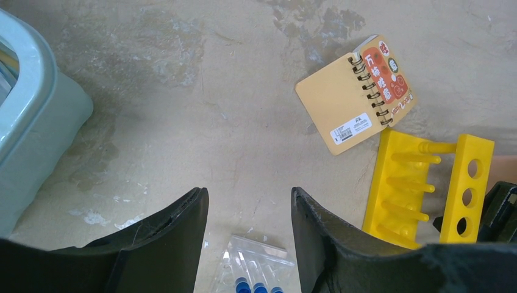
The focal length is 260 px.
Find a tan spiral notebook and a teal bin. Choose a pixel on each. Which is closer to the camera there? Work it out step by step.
Tan spiral notebook: pixel (358, 97), depth ~ 32.0 cm
Teal bin: pixel (47, 105), depth ~ 14.9 cm
Comparison: 14.9 < 32.0
Closer: teal bin
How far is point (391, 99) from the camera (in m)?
0.326
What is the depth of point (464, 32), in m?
0.385
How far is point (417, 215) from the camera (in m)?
0.343
